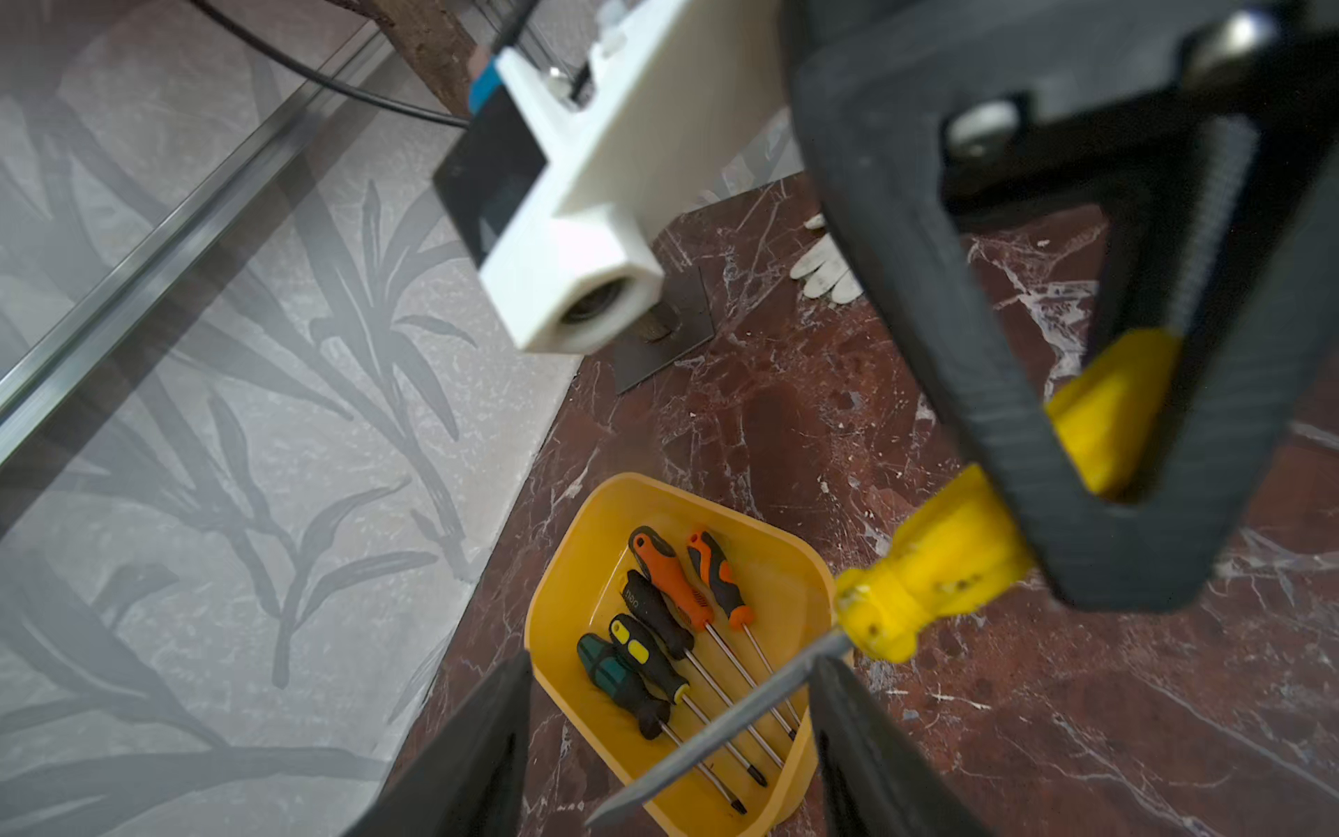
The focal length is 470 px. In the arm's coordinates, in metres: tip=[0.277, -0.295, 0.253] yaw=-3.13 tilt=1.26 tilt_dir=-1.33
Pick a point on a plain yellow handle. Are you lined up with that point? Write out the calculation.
Plain yellow handle: at (959, 553)
Where the gripper would land if lowered straight down: (930, 785)
Offset right in the image ~ 0.058 m
Offset up in the image ~ 0.009 m
Image right, in the arm's axes = (cos(yaw), sin(yaw)) = (cos(-3.13), sin(-3.13)) = (-1.000, -0.012)
Image up, in the arm's axes = (-sin(yaw), cos(yaw)) = (0.012, -1.000)
Move = offset right * image right + offset up * image up = 0.058 * (-1.000, -0.012) + 0.009 * (0.012, -1.000) = (-0.058, -0.010) m
New position = tip + move = (0.277, -0.295) + (-0.058, -0.010) = (0.219, -0.305) m
Length of the move = sqrt((-0.058)**2 + (-0.010)**2) = 0.059 m
Lined up (within 0.02 m)? 0.059 >= 0.02, so no
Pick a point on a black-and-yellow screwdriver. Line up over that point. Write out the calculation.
Black-and-yellow screwdriver: at (634, 643)
Where the gripper would land if lowered straight down: (930, 785)
Offset right in the image ~ -0.177 m
Offset up in the image ~ 0.089 m
Image right, in the arm's axes = (cos(yaw), sin(yaw)) = (cos(-3.13), sin(-3.13)) = (-1.000, -0.012)
Image up, in the arm's axes = (-sin(yaw), cos(yaw)) = (0.012, -1.000)
Move = offset right * image right + offset up * image up = -0.177 * (-1.000, -0.012) + 0.089 * (0.012, -1.000) = (0.178, -0.087) m
New position = tip + move = (0.277, -0.295) + (0.178, -0.087) = (0.455, -0.382) m
Length of the move = sqrt(0.178**2 + (-0.087)**2) = 0.198 m
Already lined up (within 0.02 m)? 0.198 >= 0.02, so no
